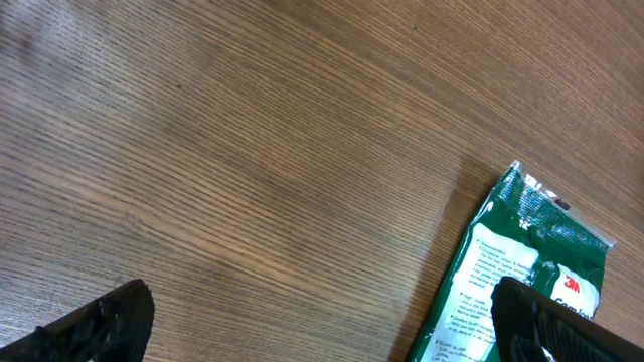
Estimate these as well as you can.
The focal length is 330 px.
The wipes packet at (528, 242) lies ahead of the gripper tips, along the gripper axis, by 11.5 cm.
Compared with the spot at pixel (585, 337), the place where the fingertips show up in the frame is higher.
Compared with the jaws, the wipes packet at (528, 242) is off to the right.
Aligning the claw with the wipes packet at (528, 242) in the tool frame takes 14.5 cm to the right and 6.6 cm down.
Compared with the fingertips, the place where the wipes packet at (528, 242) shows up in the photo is higher.
